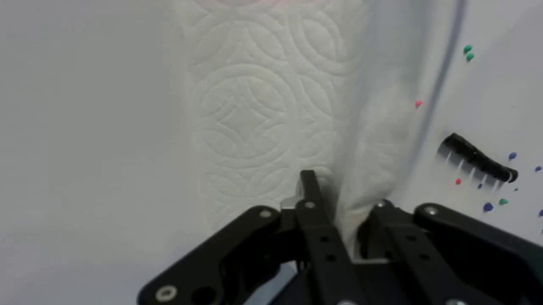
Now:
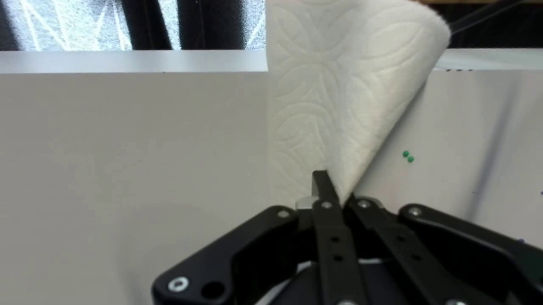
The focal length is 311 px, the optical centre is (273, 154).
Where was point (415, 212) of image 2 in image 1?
on the gripper
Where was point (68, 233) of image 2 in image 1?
[37, 122]
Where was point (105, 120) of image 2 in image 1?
out of view
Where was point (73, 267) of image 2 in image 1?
[34, 180]
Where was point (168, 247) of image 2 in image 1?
[180, 155]
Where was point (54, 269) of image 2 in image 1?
[3, 181]
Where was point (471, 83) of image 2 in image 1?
out of view
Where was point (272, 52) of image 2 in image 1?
moved
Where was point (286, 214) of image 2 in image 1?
on the gripper
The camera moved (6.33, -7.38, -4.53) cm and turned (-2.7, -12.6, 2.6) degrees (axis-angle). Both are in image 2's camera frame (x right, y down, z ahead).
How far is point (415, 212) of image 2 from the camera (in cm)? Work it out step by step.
In image 1: it moves with the camera, so can't triangulate
Estimated depth ≈ 11.9 cm
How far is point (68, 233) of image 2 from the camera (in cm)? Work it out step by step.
In image 1: (37, 122)
Lens distortion: small
Corrected for the turn = (37, 122) rotated by (2.7, 12.6, -2.6) degrees = (129, 120)
Shift in y = 120 − 233 = -113 px
Pixels from centre = 120 − 154 = -34 px
Depth = (focal length × move down − pixels from centre × move ahead) ÷ shift = (311 × (-7.38) − (-34) × (-4.53)) ÷ (-113) = (-2295.18 − 154.02) ÷ (-113) = -2449.2 ÷ (-113) = 21.7 cm
